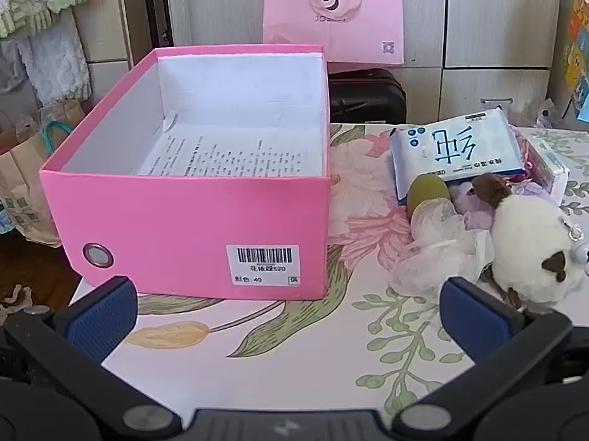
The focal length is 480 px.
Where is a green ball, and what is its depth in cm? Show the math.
Pixel: (427, 192)
Edge pixels: (406, 201), (445, 182)
Size in the image = sqrt((445 - 406)**2 + (201 - 182)**2) = 43 px
Physical size ~ 3.9 cm
Distance = focal length * physical size / size in the image = 480 * 3.9 / 43 = 43.5 cm
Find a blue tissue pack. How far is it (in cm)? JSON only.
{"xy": [456, 151], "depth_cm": 43.2}
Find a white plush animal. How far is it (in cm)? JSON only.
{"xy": [536, 252], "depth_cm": 30.1}
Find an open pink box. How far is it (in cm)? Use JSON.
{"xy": [189, 223], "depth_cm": 30.8}
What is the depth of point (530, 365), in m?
0.070
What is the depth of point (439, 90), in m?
1.228
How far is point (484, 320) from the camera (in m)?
0.105
